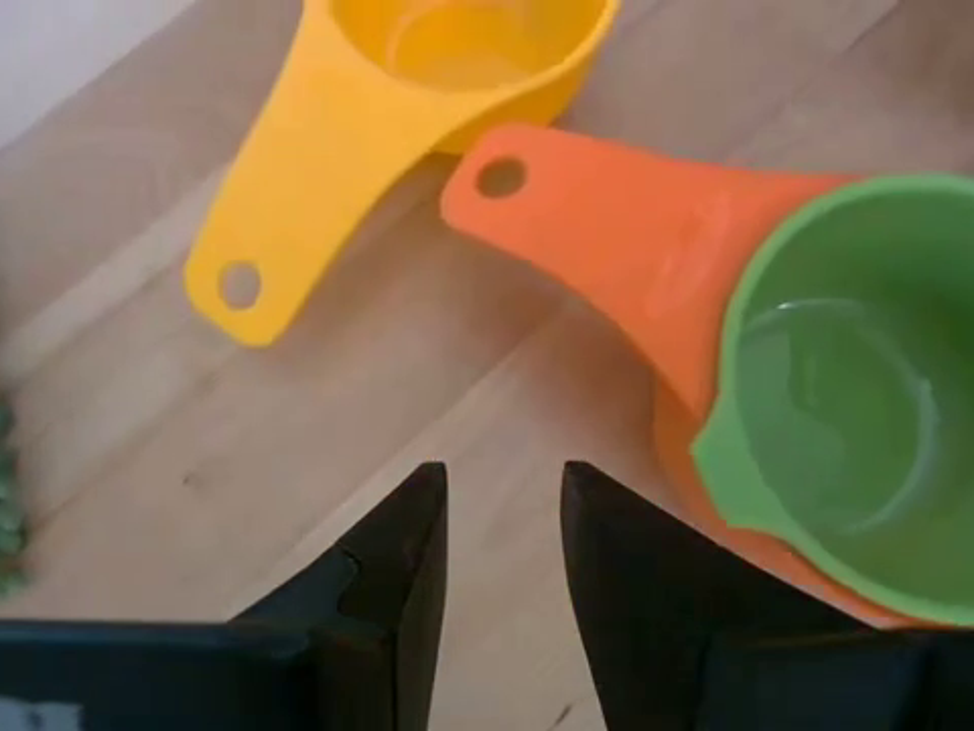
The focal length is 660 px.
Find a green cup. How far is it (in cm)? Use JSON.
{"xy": [883, 407], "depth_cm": 15.8}
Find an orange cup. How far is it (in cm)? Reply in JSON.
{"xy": [617, 224], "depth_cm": 12.9}
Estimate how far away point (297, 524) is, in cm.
16.6
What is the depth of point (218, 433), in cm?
17.1
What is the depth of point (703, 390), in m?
0.118
